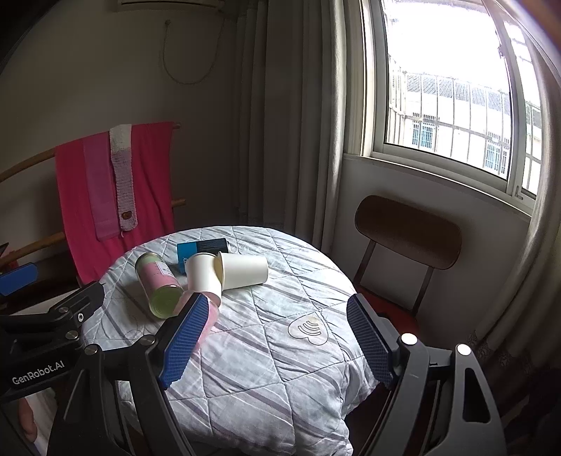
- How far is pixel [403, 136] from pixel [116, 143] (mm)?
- 1417 mm
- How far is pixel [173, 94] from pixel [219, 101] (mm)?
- 365 mm
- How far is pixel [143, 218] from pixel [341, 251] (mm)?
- 1074 mm
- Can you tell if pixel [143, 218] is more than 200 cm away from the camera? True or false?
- False
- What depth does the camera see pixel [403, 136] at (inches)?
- 31.7 in
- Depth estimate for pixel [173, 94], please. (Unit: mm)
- 1098 mm
